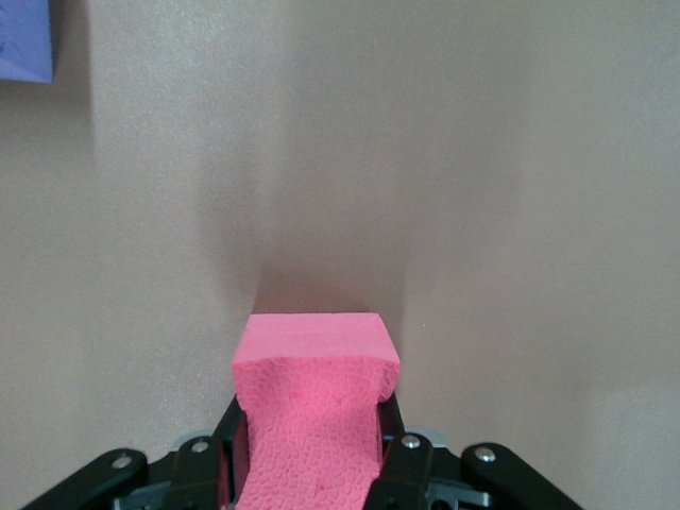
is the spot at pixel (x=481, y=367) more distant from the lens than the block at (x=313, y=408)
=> Yes
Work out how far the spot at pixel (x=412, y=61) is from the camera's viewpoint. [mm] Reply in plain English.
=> Close to 183 millimeters.
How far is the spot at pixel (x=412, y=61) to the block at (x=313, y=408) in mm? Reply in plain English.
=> Just about 151 millimeters.
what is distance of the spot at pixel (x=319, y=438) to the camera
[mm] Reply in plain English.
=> Approximately 137 millimeters.
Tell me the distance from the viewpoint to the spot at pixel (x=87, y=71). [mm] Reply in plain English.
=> Approximately 162 millimeters.
